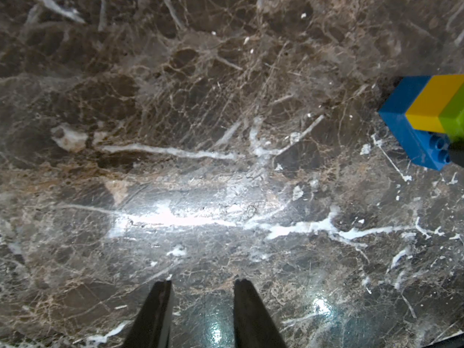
By how much should the gripper move forward to bring its tips level with the yellow brick near 442,88, in cm? Number only. -> 9.4
You're trying to reach the yellow brick near 442,88. Move left or right? -> right
Along the gripper's axis, how far is the blue brick near 424,146 ahead of the jaws, in cm? Number only. -> 9.5
For the blue brick near 424,146, what's the left/right correction for the gripper, in cm? Number only. Positive means left. -> -15.8
